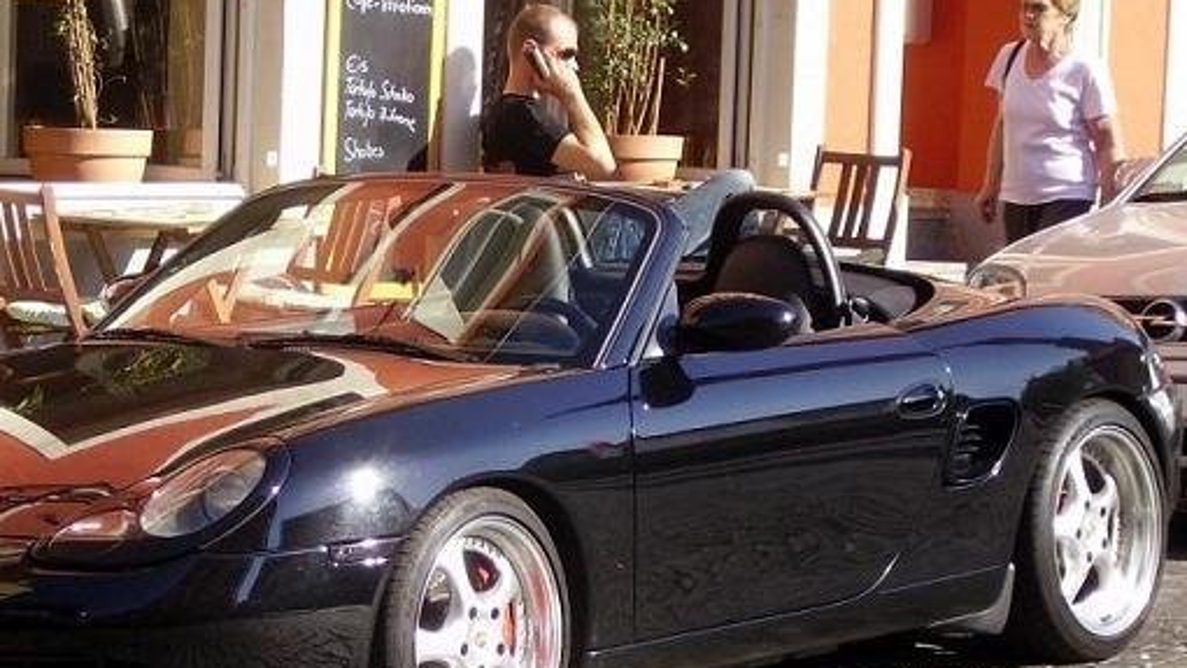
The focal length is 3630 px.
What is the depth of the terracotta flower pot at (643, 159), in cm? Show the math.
Opposite edges: (610, 145), (684, 145)
Physical size ≈ 37.0 cm
Size in pixels = 684 − 610 = 74 px
Distance = focal length × physical size ÷ size in pixels = 3630 × 37.0 ÷ 74 = 1815.0 cm
